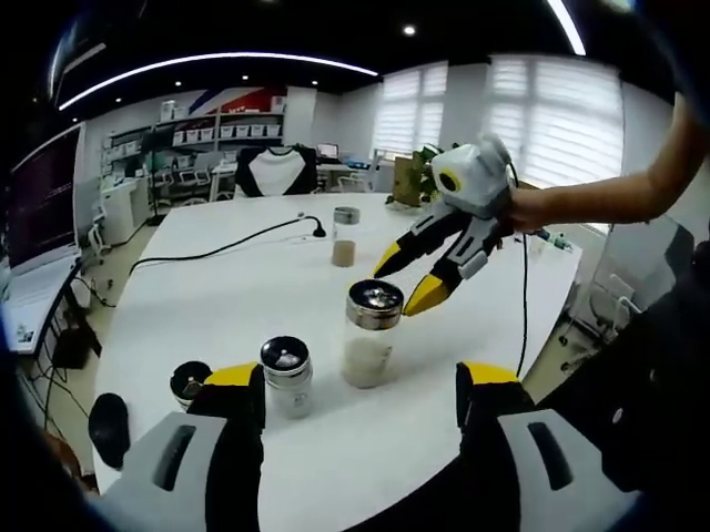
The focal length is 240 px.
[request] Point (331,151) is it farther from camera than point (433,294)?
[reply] Yes.
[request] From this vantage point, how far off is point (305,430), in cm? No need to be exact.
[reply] 19 cm.
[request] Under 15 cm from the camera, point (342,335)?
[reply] No.
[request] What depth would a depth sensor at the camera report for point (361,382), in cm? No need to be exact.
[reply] 24 cm.
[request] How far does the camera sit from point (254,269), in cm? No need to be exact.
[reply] 45 cm.
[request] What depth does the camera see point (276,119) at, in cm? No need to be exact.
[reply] 397 cm.
